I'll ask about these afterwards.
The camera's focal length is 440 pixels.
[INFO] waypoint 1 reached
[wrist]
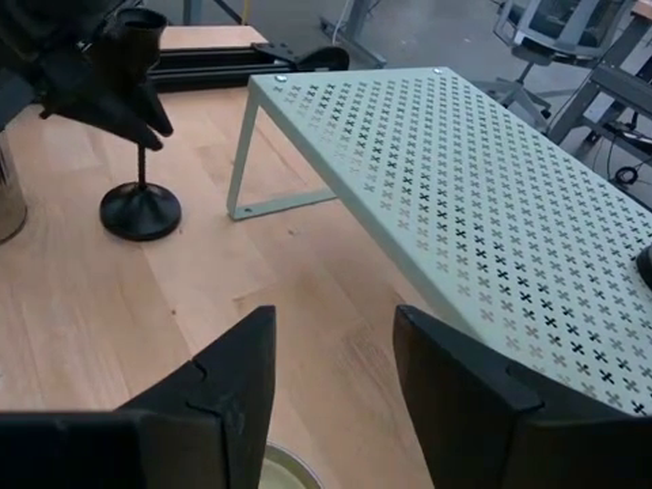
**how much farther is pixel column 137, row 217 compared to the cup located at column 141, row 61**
About 0.09 m

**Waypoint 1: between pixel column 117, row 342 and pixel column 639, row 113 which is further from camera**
Pixel column 639, row 113

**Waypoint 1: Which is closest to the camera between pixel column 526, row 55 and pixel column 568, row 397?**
Pixel column 568, row 397

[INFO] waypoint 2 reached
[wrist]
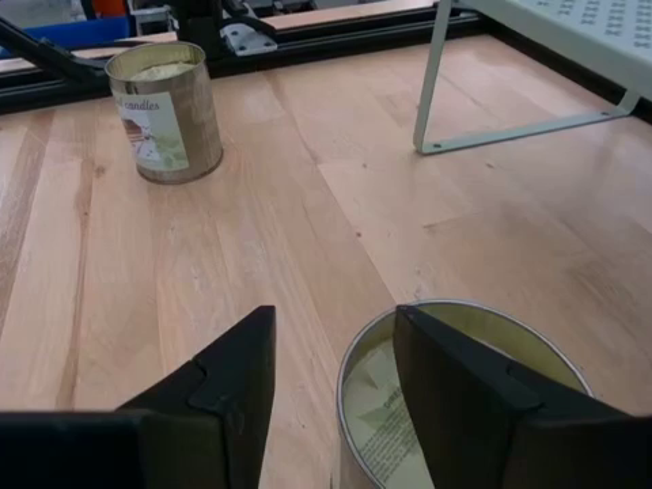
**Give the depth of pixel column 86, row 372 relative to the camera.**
About 0.23 m

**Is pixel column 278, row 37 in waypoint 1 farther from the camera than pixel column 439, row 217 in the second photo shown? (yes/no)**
Yes

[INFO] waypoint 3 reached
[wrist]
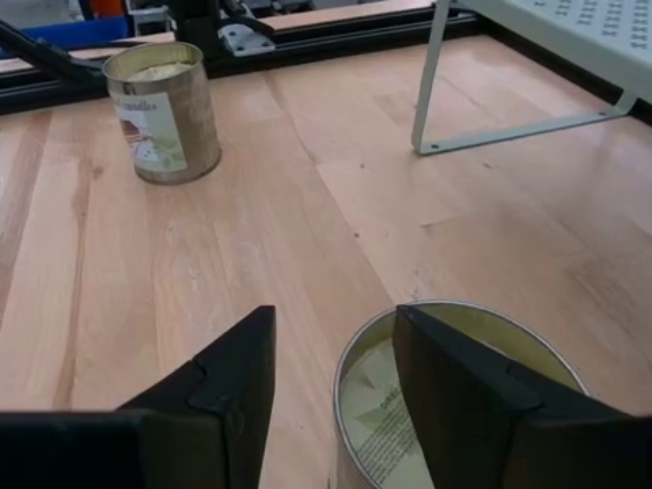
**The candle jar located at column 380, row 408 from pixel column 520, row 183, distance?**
About 0.26 m

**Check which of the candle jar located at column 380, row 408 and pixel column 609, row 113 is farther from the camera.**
Pixel column 609, row 113

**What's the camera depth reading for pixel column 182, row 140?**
About 0.33 m

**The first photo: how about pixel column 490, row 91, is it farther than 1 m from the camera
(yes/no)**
Yes

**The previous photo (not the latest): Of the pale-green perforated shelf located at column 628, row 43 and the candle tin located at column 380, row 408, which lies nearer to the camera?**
The candle tin

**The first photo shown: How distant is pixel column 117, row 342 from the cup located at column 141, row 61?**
About 0.18 m

